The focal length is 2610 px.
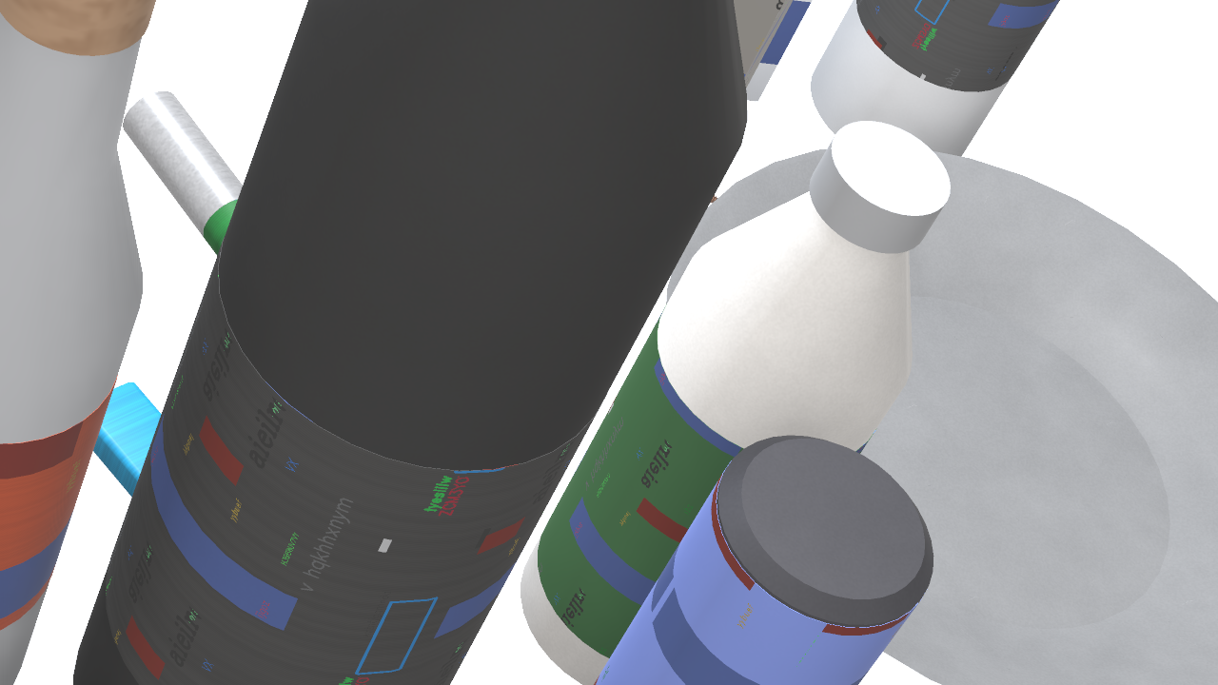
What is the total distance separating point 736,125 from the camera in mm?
501

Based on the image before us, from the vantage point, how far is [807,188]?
0.84m

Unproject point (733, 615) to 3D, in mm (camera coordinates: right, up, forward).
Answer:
(28, -61, 583)

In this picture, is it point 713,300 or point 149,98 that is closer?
point 713,300

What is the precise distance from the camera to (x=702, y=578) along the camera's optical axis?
589mm

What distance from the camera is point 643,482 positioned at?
2.145 feet

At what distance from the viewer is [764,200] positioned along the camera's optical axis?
828 mm

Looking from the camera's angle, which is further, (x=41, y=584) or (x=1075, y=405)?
(x=1075, y=405)

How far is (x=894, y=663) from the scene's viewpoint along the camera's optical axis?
0.75 meters

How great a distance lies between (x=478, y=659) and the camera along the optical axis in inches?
27.48

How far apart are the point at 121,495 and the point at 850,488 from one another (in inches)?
8.22

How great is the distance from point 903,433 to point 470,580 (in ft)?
0.87

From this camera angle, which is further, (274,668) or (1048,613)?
(1048,613)

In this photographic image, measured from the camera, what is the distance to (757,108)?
0.89 metres

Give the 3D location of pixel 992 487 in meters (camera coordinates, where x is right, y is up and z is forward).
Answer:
(0.118, -0.045, 0.804)

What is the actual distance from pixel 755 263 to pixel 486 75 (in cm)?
16.3

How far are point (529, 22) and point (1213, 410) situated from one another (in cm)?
44.7

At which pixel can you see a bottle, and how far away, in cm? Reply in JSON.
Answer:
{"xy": [739, 379], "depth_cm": 61.8}
